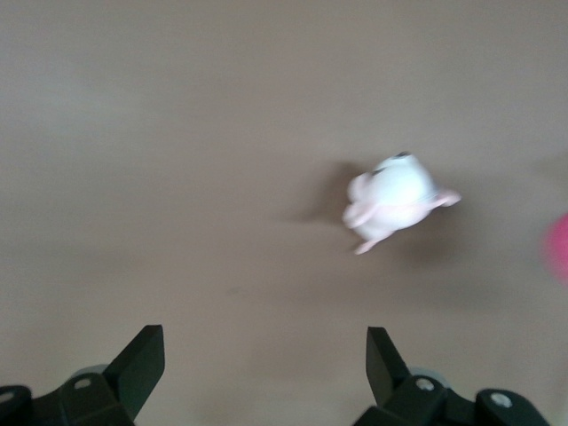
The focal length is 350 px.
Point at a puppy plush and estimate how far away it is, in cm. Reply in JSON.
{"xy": [394, 196], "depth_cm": 49.4}
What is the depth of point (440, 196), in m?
0.517
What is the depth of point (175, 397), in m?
0.663
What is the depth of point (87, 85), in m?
0.561
